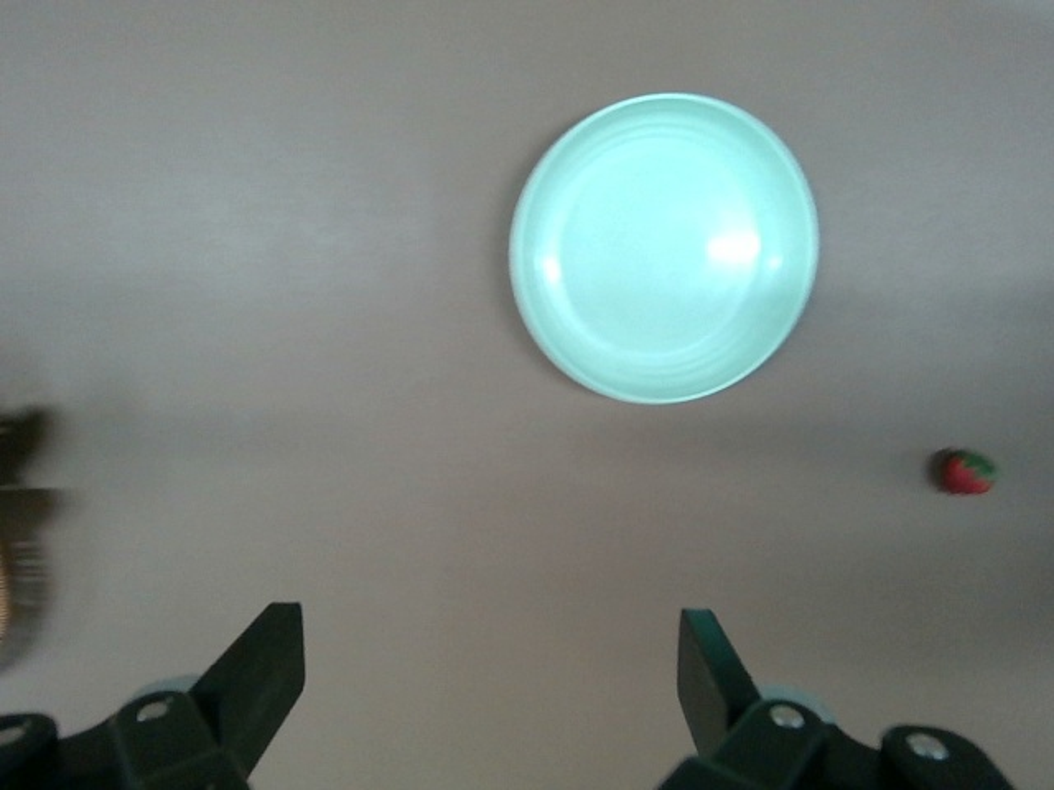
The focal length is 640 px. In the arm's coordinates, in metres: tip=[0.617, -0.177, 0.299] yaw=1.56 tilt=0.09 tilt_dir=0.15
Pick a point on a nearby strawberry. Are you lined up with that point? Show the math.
Nearby strawberry: pixel (967, 473)
Going straight down, the gripper lands at: (512, 415)
Gap right in the image: about 0.324 m
Gap up in the image: about -0.043 m
Image right, in the arm's axes = (cos(yaw), sin(yaw)) = (cos(1.56), sin(1.56)) = (0.011, 1.000)
Image up, in the arm's axes = (-sin(yaw), cos(yaw)) = (-1.000, 0.011)
Move = gap right * image right + gap up * image up = 0.324 * (0.011, 1.000) + (-0.043) * (-1.000, 0.011) = (0.047, 0.324) m
New position = tip + move = (0.617, -0.177) + (0.047, 0.324) = (0.664, 0.147) m
Length of the move = sqrt(0.047^2 + 0.324^2) = 0.327 m
Lined up (within 0.02 m)? 0.327 >= 0.02, so no
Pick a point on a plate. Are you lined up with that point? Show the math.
Plate: pixel (666, 249)
Going straight down, the gripper lands at: (512, 415)
Gap right in the image: about 0.108 m
Gap up in the image: about 0.116 m
Image right, in the arm's axes = (cos(yaw), sin(yaw)) = (cos(1.56), sin(1.56)) = (0.011, 1.000)
Image up, in the arm's axes = (-sin(yaw), cos(yaw)) = (-1.000, 0.011)
Move = gap right * image right + gap up * image up = 0.108 * (0.011, 1.000) + 0.116 * (-1.000, 0.011) = (-0.115, 0.109) m
New position = tip + move = (0.617, -0.177) + (-0.115, 0.109) = (0.502, -0.068) m
Length of the move = sqrt((-0.115)^2 + 0.109^2) = 0.158 m
Lined up (within 0.02 m)? 0.158 >= 0.02, so no
